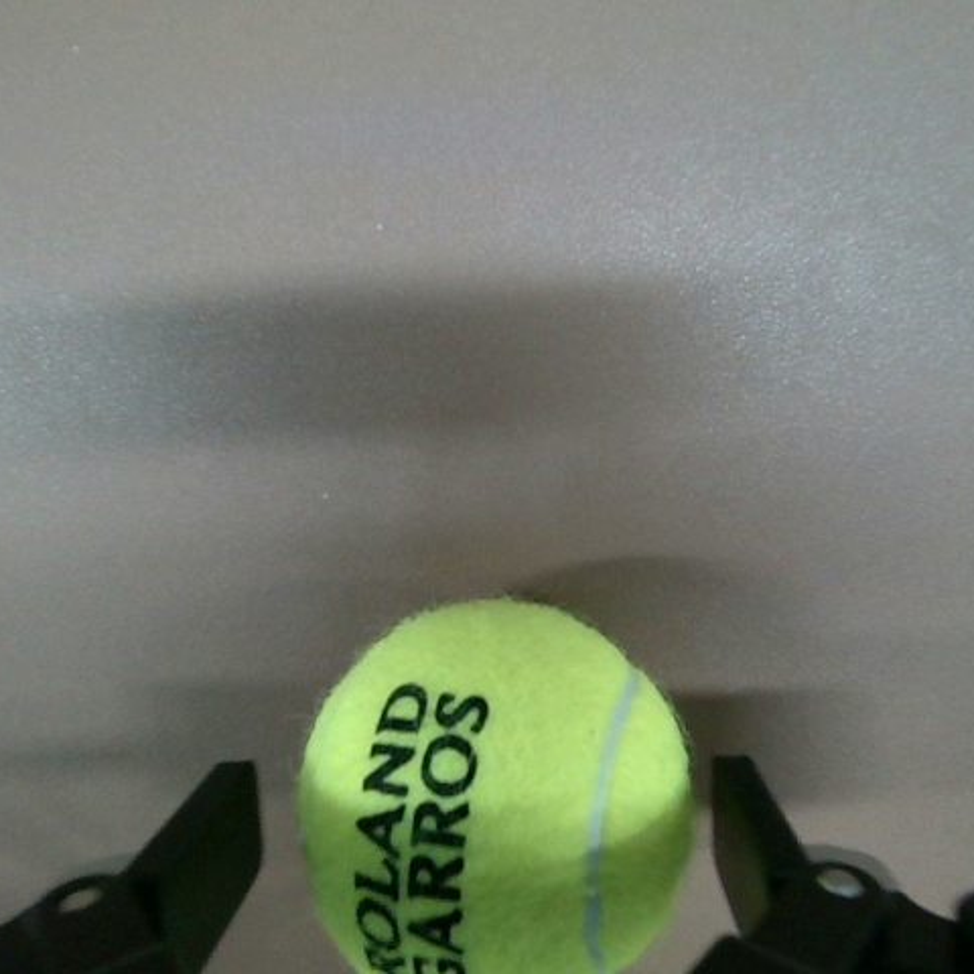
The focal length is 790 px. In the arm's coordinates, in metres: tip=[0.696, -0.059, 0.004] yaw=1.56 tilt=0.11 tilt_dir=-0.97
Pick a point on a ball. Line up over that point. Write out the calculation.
Ball: pixel (496, 780)
Where the gripper would land: (486, 776)
Offset right in the image ≈ 0.009 m
Offset up in the image ≈ 0.028 m
Image right, in the arm's axes = (cos(yaw), sin(yaw)) = (cos(1.56), sin(1.56)) = (0.011, 1.000)
Image up, in the arm's axes = (-sin(yaw), cos(yaw)) = (-1.000, 0.011)
Move = offset right × image right + offset up × image up = 0.009 × (0.011, 1.000) + 0.028 × (-1.000, 0.011) = (-0.028, 0.009) m
New position = tip + move = (0.696, -0.059) + (-0.028, 0.009) = (0.668, -0.050) m
Length of the move = √((-0.028)² + 0.009²) = 0.029 m
Already lined up (within 0.02 m)? 0.029 ≥ 0.02, so no
